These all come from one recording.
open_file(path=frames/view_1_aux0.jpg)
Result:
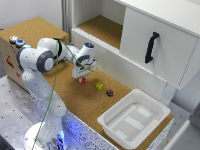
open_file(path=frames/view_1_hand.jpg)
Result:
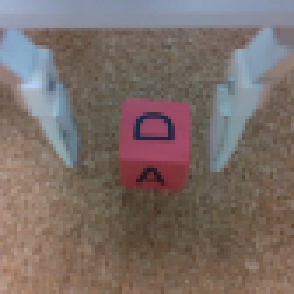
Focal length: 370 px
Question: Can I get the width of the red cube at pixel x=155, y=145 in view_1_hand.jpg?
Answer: 3.4 cm

